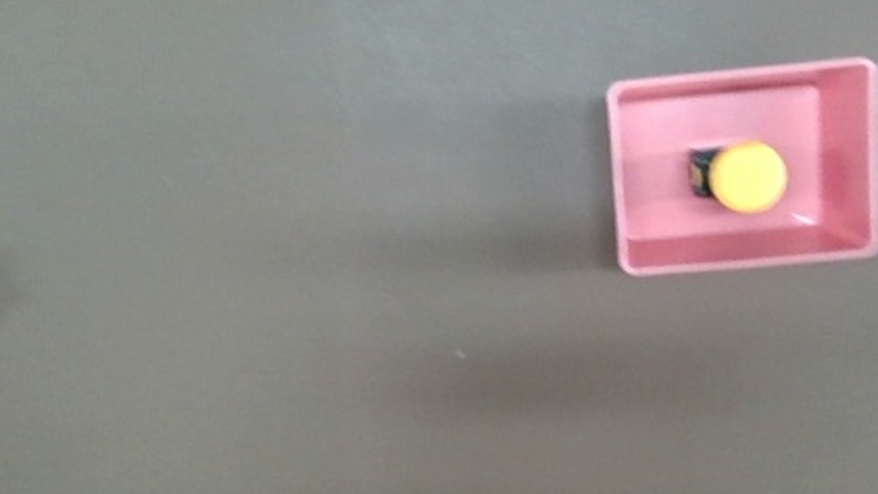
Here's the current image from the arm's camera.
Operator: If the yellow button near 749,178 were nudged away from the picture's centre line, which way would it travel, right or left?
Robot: right
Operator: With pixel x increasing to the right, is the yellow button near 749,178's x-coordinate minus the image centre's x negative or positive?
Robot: positive
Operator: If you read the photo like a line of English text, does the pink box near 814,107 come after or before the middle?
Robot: after
